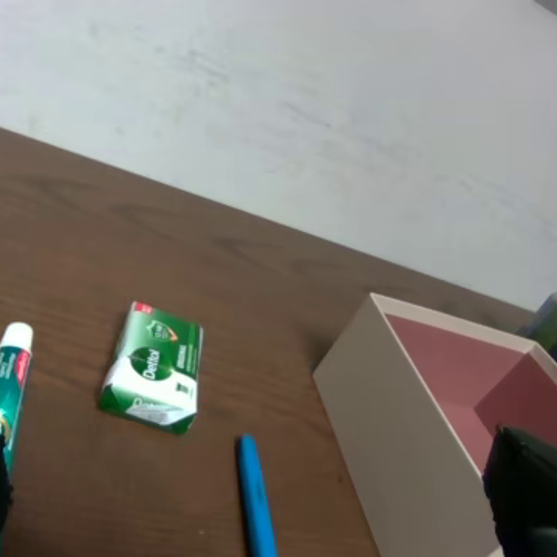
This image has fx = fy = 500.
Q: If the hand keeps moving straight where it points, how far until the fingertips are level with the razor at pixel (256, 495)? Use centimeters.
A: about 13.2 centimetres
Q: Is the razor at pixel (256, 495) sitting left or right of the fingertips?
A: right
